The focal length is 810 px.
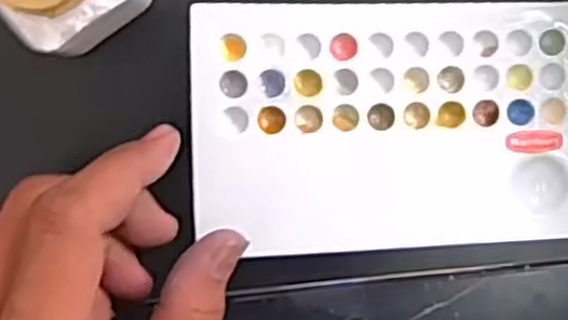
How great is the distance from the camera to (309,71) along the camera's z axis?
306 mm

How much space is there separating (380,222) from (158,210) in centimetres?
8.3

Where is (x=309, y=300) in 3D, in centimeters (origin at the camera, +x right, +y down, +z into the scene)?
(1.1, 5.4, 31.7)

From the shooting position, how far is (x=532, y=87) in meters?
0.31

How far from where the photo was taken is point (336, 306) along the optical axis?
12.56 inches

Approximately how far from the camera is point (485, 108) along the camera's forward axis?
310 mm

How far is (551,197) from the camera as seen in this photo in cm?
31.1

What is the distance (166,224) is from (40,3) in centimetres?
9.7

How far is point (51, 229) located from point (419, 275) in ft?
0.48

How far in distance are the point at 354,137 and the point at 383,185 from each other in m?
0.02

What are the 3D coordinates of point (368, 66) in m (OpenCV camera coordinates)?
(0.033, -0.036, 0.307)

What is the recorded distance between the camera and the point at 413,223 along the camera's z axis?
314 mm

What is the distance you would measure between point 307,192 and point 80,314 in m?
0.10

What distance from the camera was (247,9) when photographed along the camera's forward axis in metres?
0.30

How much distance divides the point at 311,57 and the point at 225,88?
0.03 meters

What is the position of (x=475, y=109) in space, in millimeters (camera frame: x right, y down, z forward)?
(75, -20, 309)

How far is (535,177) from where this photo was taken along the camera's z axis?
312mm

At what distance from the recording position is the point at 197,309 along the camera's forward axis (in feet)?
0.93
